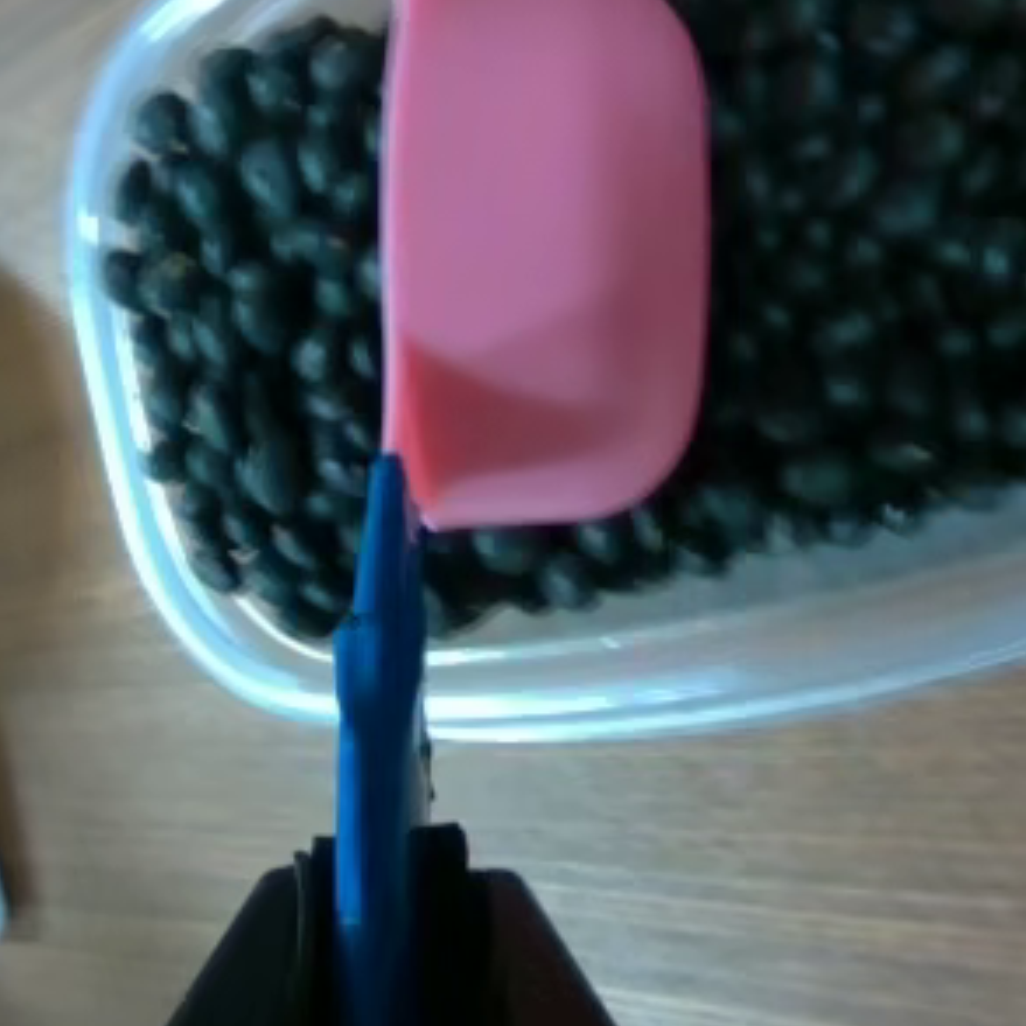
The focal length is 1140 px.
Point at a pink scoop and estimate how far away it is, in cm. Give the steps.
Location: (544, 215)
Edge pixels: (383, 243), (709, 243)
Apparent size = 709 − 383 = 326 px
True size ≈ 4.0 cm
Depth = focal length × true size ÷ apparent size = 1140 × 4.0 ÷ 326 = 14.0 cm
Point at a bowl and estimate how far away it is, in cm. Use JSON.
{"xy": [835, 628], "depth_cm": 13.1}
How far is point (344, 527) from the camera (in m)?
0.17
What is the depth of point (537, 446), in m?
0.13
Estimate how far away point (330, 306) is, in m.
0.17
